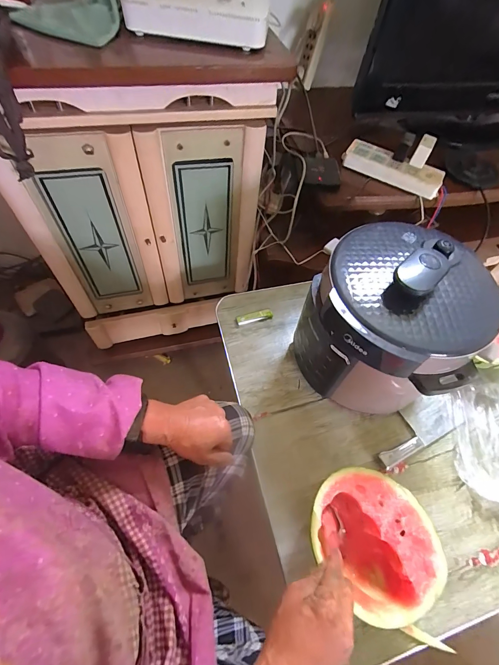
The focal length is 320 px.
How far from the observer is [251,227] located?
0.785 m

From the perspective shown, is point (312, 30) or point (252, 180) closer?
point (252, 180)

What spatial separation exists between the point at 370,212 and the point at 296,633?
76.8cm

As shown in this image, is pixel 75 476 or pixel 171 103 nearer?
pixel 75 476

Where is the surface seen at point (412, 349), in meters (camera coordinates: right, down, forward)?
(0.216, 0.023, 0.415)

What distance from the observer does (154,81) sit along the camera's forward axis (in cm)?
46.8

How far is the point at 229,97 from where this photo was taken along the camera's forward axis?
519 millimetres

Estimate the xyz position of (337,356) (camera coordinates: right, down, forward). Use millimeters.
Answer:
(136, 37, 489)

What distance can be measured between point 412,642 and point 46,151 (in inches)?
36.44

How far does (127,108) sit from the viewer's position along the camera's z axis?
1.623 ft

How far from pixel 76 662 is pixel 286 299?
0.647 metres

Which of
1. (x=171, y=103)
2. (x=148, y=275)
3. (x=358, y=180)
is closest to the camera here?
(x=171, y=103)

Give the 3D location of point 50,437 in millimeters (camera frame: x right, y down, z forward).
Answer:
(-219, 116, 353)

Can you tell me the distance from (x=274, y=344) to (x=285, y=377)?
0.258 ft

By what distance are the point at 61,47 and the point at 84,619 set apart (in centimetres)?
69.8

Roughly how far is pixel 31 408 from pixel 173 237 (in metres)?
0.504

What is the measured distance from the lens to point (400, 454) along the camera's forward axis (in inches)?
22.15

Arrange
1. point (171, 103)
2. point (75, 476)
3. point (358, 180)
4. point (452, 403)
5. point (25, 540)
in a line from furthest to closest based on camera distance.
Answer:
point (358, 180), point (452, 403), point (171, 103), point (75, 476), point (25, 540)

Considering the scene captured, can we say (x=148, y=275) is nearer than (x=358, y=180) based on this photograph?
No

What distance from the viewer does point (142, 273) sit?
81.6 cm

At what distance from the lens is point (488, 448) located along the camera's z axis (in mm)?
583

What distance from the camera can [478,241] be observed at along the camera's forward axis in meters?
0.824

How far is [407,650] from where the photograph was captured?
1.423ft
